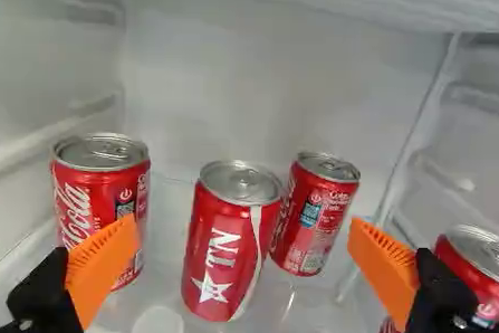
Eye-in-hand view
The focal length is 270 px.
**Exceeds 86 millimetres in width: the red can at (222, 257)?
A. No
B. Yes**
A

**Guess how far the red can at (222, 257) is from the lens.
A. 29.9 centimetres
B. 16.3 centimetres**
B

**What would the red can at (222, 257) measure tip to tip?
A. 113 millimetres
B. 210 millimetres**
A

